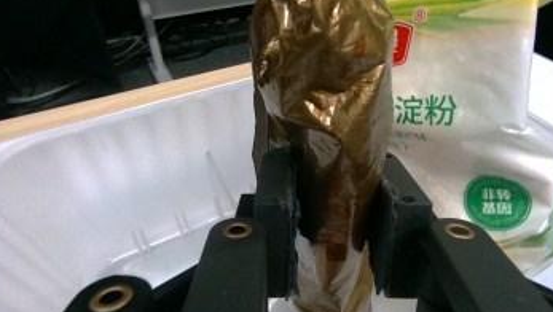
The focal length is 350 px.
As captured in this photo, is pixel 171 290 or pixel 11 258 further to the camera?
pixel 11 258

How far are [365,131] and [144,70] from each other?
1.72m

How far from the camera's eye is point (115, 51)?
1.68 metres

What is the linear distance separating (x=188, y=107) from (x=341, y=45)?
124mm

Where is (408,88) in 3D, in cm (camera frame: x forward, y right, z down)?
(13.2, 5.2, -2.6)

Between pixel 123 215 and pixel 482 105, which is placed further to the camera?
pixel 123 215

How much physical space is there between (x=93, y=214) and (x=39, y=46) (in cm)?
142.9

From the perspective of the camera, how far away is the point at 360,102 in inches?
2.73

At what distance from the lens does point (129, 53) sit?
167.1 centimetres

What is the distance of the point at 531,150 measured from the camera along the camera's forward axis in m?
0.12

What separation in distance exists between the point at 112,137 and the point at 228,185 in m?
0.07

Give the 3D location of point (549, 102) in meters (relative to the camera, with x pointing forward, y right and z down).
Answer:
(0.330, 0.274, -0.054)

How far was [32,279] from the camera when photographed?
0.14 meters

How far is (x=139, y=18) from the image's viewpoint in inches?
58.39

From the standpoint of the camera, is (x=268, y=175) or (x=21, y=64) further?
(x=21, y=64)

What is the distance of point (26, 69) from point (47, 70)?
9.1 centimetres

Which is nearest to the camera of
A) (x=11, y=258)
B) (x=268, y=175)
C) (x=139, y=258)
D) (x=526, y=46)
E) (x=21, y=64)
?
(x=268, y=175)

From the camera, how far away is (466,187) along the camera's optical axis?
0.485ft

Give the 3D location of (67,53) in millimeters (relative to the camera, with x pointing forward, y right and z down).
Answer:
(1292, -756, -374)

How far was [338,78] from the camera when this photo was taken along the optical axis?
0.228 feet

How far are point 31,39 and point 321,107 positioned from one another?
156.5 cm

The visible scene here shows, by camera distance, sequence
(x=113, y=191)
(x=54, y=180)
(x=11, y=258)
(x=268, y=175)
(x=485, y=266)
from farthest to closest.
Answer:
(x=113, y=191) > (x=54, y=180) > (x=11, y=258) > (x=268, y=175) > (x=485, y=266)

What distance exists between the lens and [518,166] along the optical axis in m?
0.13
